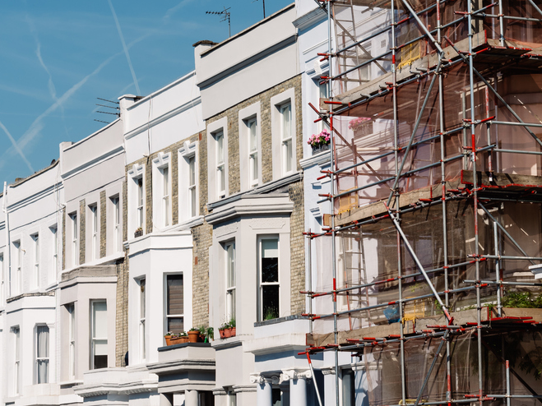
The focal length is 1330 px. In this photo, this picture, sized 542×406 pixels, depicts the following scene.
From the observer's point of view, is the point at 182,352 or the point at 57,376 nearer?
the point at 182,352

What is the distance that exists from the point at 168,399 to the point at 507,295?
1479 centimetres

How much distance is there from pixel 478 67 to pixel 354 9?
691 centimetres

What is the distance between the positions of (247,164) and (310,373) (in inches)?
272

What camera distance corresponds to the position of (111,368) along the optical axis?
127 ft

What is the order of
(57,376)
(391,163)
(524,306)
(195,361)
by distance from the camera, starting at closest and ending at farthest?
(524,306) → (391,163) → (195,361) → (57,376)

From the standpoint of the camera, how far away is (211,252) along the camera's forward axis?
33293 millimetres

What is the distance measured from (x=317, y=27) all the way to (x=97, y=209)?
45.2ft

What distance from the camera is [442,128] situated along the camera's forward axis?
23.3 m

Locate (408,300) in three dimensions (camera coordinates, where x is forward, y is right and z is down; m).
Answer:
(24.38, 2.49, 1.77)

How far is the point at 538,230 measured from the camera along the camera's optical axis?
76.6 feet

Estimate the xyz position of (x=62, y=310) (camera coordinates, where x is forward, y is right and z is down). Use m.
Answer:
(42.21, -6.63, 3.42)

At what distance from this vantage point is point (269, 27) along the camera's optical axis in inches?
1298

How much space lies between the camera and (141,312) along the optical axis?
3781 cm

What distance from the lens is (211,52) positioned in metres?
35.5

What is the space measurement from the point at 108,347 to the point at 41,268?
282 inches

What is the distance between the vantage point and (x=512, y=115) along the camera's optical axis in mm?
23191

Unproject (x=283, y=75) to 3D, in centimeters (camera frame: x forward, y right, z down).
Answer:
(3241, 30, -313)

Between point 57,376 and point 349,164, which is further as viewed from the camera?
point 57,376

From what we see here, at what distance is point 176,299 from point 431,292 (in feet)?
44.9

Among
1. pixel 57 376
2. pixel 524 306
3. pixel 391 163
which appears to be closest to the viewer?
pixel 524 306

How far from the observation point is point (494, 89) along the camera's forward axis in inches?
913

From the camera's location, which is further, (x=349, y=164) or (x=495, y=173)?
(x=349, y=164)
